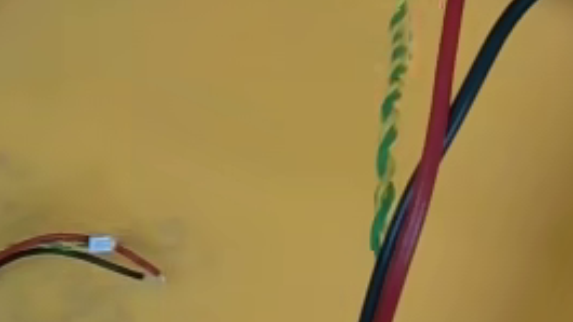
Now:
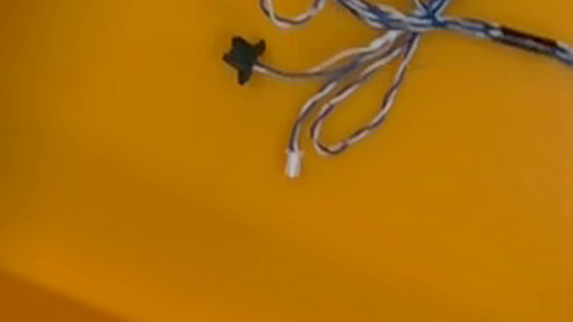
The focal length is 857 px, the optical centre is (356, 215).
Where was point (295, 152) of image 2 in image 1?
out of view
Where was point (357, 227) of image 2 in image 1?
out of view
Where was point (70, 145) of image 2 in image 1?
out of view
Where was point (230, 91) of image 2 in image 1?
out of view
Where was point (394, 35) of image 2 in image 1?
out of view
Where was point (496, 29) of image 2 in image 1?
out of view
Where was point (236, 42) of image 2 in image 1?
out of view
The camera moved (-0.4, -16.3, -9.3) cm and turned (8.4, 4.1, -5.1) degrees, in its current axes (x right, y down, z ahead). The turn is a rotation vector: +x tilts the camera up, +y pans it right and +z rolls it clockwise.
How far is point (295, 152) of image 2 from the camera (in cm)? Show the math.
Same point in image 1: out of view, so can't triangulate
Estimated depth ≈ 27.4 cm
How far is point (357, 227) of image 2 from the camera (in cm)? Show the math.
Same point in image 1: out of view, so can't triangulate
Estimated depth ≈ 28.2 cm
